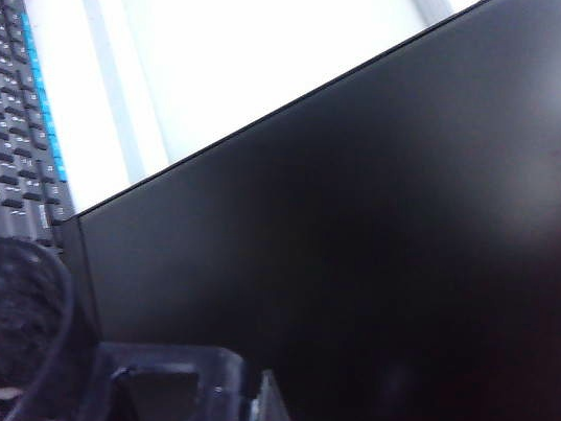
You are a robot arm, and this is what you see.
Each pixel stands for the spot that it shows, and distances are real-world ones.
how far is it the spot at <6, 235> to the spot at <121, 56> Answer: 19.6 centimeters.
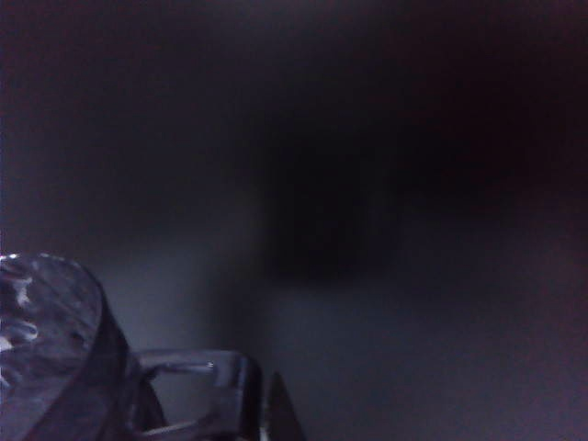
how far is it the spot at <358, 273> to the spot at <4, 45> Answer: 18.3 centimeters.
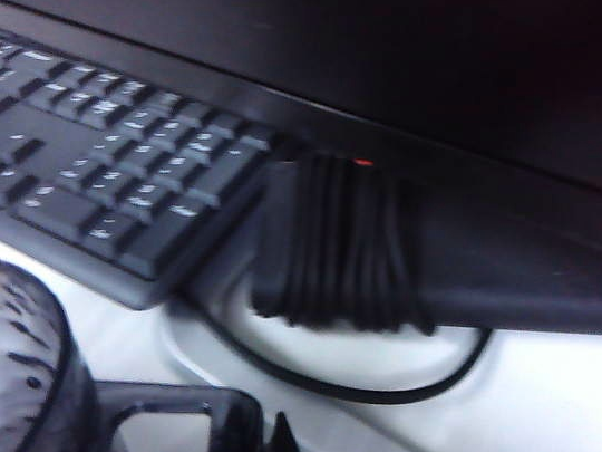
how far is it the spot at <534, 357> to the spot at <588, 208> Answer: 9.4 centimeters.
